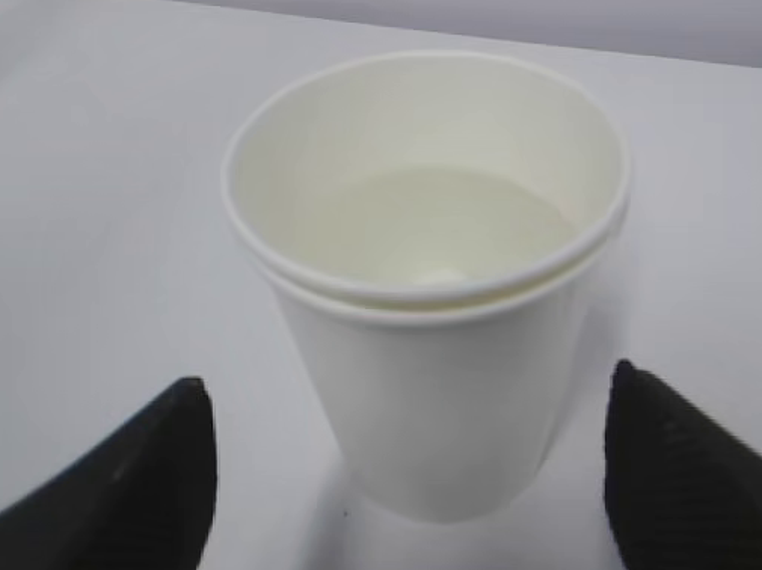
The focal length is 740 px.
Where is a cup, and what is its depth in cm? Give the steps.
Pixel: (429, 201)
Edge pixels: (368, 60), (548, 437)
Size in the image = sqrt((548 - 368)^2 + (437 - 60)^2) = 418 px
Actual size: about 9.6 cm
Depth = focal length * actual size / size in the image = 740 * 9.6 / 418 = 17.0 cm
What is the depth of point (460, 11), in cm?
36.3
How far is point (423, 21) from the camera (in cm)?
37.4
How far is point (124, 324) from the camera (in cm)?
23.2
